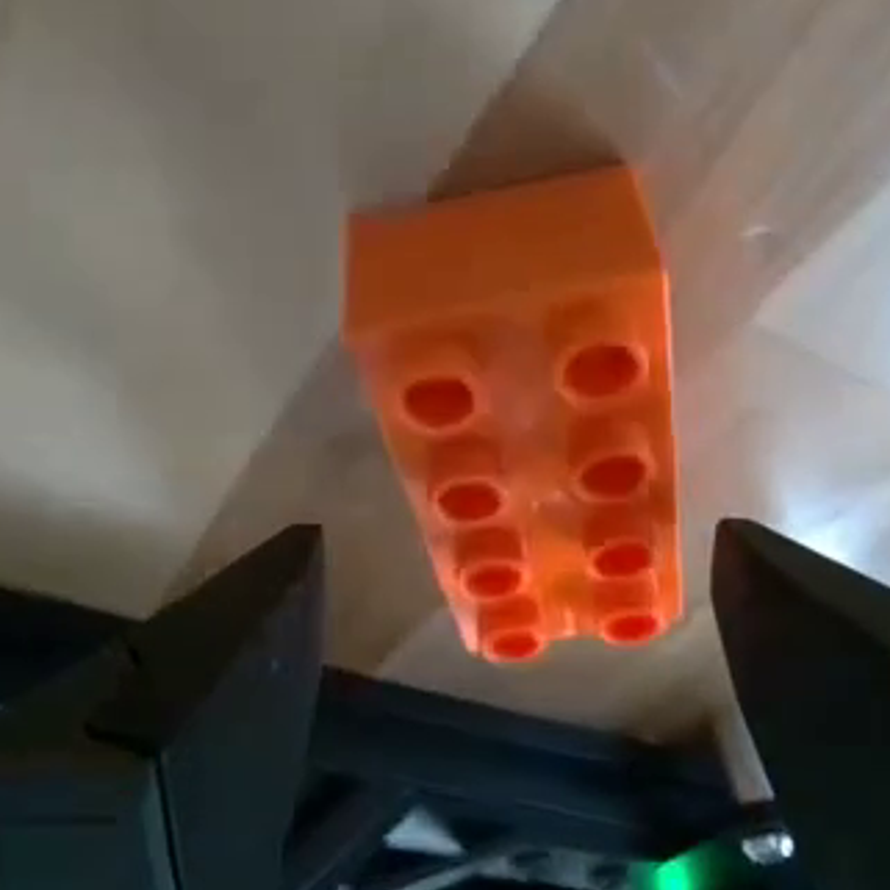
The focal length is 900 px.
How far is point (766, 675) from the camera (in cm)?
9.1
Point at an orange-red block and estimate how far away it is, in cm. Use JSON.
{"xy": [503, 323], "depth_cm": 9.0}
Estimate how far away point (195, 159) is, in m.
0.097
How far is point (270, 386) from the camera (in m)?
0.123
